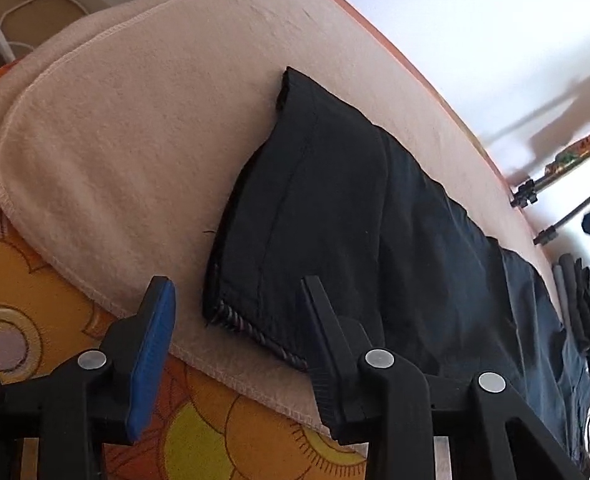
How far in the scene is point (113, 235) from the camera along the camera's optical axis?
116mm

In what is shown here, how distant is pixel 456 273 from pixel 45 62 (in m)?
0.269

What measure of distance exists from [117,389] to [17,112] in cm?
10.0

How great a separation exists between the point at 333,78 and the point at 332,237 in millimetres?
168

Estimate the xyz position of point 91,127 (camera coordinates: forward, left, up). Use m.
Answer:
(0.126, 0.075, 0.041)

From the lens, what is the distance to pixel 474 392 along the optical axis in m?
0.075

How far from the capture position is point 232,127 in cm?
18.1

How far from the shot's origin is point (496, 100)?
0.570 m

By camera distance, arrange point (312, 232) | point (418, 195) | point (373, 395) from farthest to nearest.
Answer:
point (418, 195)
point (312, 232)
point (373, 395)

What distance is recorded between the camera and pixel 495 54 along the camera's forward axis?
51.5 centimetres

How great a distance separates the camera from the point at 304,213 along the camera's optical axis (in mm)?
174

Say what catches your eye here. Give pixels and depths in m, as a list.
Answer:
- pink blanket [143, 122]: 0.145 m

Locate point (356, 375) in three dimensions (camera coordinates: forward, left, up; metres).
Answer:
(0.083, -0.014, -0.030)

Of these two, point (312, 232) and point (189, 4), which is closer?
point (312, 232)

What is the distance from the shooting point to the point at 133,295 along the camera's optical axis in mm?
112

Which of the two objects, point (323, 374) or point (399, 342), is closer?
point (323, 374)

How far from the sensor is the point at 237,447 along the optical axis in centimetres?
11.4

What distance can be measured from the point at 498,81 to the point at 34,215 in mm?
662
